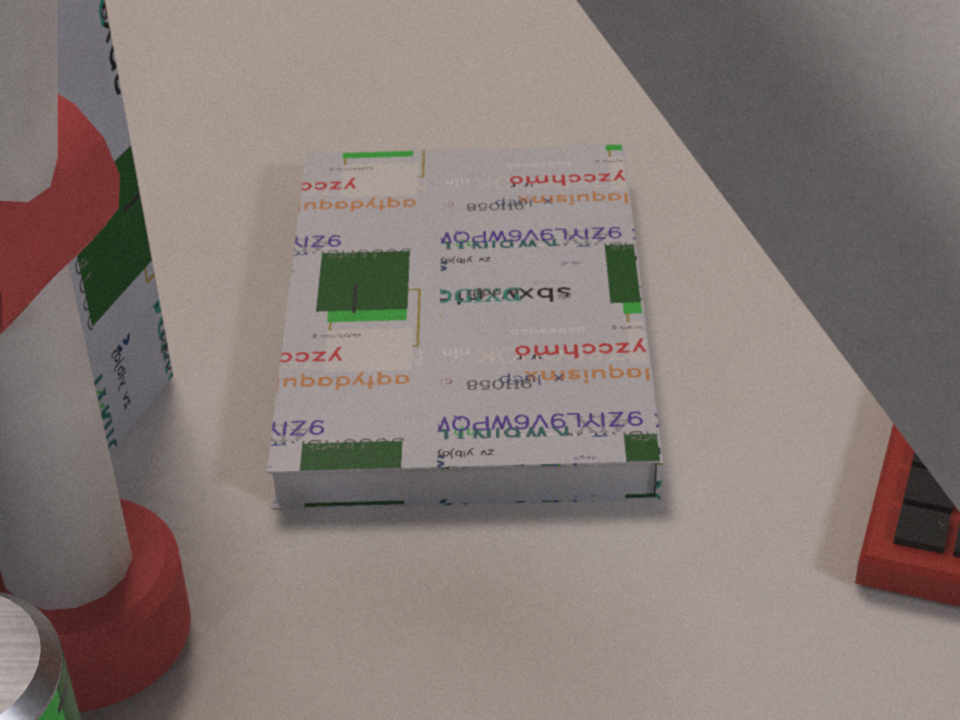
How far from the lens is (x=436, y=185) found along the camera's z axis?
29.47 inches

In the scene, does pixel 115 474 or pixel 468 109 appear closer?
pixel 115 474

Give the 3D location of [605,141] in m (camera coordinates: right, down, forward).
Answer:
(0.056, -0.097, 0.803)

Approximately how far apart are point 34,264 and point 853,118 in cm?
31.6

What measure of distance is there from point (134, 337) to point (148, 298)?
0.015 metres

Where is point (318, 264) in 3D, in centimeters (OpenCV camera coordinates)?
(-6.3, -3.7, 70.9)

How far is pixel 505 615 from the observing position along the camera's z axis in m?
0.589

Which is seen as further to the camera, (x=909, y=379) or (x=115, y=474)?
(x=115, y=474)

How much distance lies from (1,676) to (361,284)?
1.049 ft

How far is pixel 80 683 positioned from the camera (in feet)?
1.807

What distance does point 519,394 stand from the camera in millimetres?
645

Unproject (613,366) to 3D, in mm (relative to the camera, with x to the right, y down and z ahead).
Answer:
(48, 2, 656)

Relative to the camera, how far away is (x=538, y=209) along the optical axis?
2.405 ft

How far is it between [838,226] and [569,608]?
413 mm

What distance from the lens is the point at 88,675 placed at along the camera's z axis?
1.802ft

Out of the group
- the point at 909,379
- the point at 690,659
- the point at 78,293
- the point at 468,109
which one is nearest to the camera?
the point at 909,379

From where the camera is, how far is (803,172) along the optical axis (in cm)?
19.1

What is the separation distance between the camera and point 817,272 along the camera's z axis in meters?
0.193

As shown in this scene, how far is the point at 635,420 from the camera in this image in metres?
0.633

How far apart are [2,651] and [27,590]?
14.4 centimetres

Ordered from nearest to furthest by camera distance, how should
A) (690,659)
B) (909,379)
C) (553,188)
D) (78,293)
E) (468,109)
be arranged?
(909,379), (690,659), (78,293), (553,188), (468,109)

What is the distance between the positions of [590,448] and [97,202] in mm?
209
